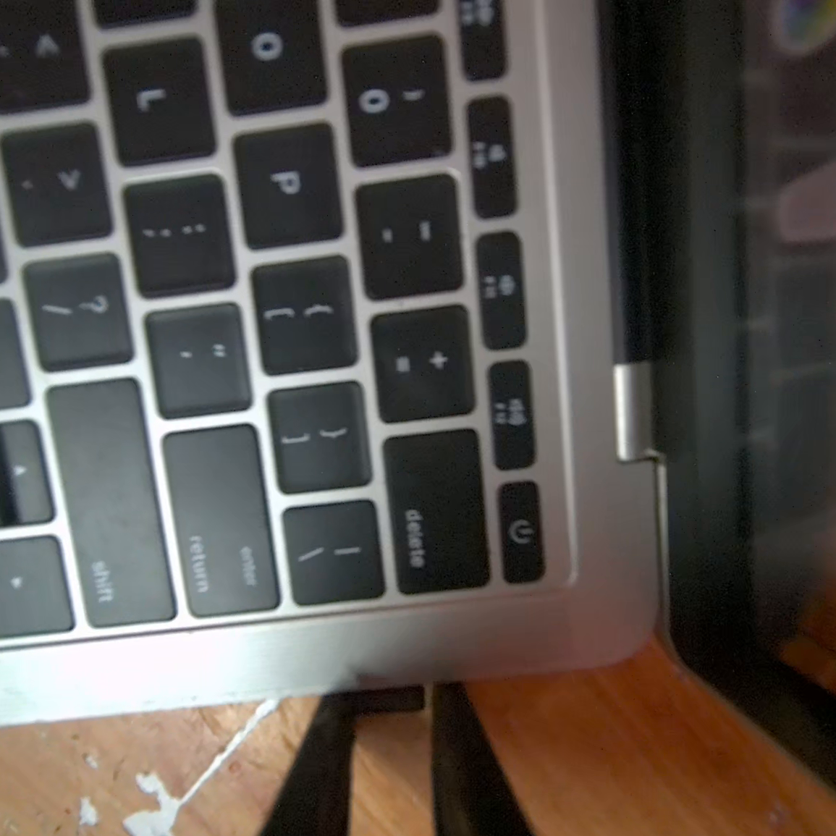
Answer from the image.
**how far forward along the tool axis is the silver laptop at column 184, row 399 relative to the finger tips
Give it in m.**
About 0.011 m, forward only.

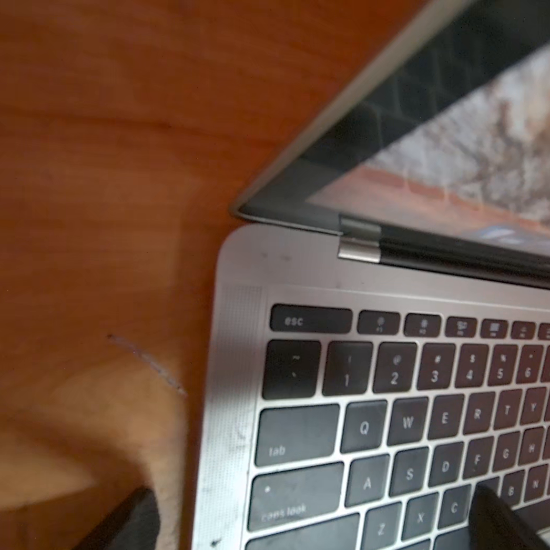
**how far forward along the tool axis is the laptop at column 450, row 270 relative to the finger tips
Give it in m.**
About 0.056 m, forward only.

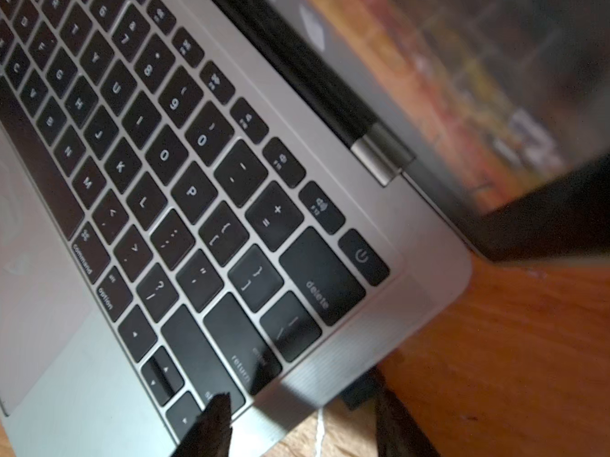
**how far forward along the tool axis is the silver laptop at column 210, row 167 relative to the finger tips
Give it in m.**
About 0.049 m, forward only.

